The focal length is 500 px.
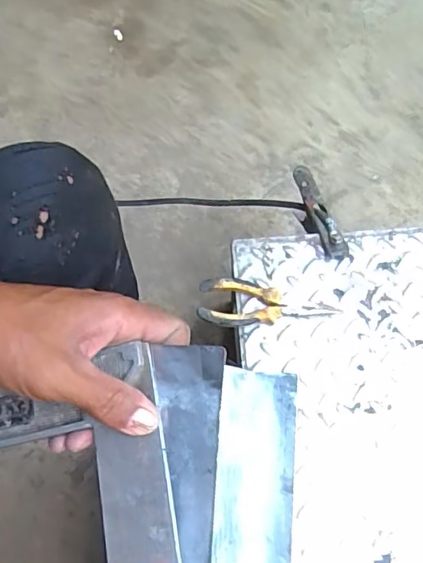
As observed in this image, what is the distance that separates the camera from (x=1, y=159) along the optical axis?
35.3cm

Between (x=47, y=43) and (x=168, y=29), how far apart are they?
0.234 m

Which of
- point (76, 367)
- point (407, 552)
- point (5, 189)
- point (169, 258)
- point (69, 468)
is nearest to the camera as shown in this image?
point (76, 367)

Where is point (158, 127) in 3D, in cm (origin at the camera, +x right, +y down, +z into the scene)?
(-9.6, -28.9, 96.7)

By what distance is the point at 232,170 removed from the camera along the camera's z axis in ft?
3.149

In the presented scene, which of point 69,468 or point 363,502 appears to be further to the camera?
point 69,468

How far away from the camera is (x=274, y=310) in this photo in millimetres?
545

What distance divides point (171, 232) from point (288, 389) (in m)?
0.474

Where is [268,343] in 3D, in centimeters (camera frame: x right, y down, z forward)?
(6.6, 7.0, 55.2)

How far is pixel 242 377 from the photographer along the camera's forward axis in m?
0.542

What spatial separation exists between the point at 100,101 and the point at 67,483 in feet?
2.264

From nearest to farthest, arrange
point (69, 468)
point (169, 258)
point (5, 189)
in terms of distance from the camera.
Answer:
point (5, 189), point (69, 468), point (169, 258)

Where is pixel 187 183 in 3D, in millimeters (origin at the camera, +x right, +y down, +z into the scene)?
(-41, -179, 939)

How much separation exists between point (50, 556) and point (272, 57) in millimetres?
966

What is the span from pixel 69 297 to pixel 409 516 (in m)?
0.425

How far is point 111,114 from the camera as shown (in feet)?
3.223

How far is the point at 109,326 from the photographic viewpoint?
0.291 meters

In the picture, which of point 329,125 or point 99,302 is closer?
point 99,302

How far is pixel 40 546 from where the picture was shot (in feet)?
2.558

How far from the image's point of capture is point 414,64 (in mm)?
996

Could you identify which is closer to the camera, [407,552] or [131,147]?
[407,552]

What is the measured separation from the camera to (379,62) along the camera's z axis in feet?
3.266

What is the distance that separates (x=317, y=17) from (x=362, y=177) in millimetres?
362
